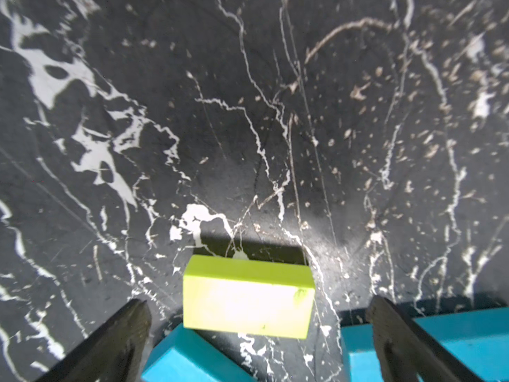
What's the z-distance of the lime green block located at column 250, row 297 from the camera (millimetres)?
108 millimeters.

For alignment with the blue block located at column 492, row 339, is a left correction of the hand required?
No.

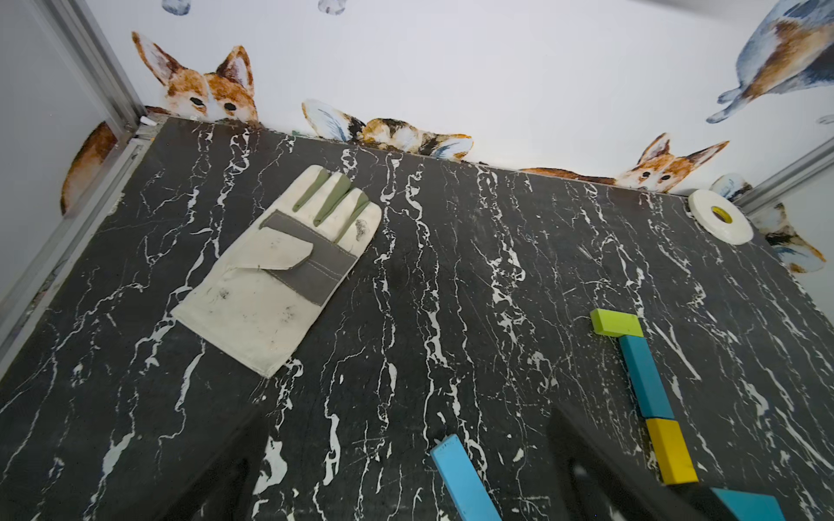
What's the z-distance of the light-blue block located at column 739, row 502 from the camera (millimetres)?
303 millimeters.

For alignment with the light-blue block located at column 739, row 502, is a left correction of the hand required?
No.

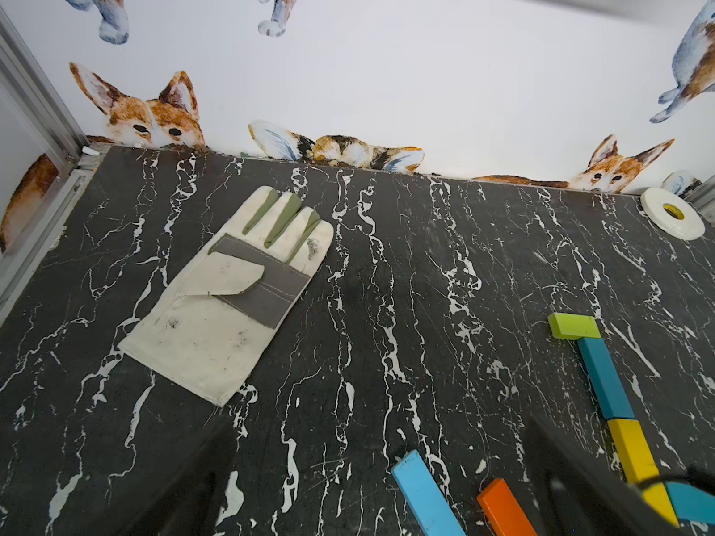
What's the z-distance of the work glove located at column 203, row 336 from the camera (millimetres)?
316 millimeters.

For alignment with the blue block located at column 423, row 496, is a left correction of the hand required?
No.

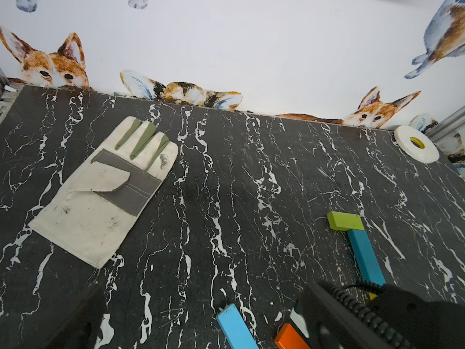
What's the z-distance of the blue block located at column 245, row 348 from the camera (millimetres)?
257 millimeters.

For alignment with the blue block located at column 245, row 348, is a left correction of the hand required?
No.

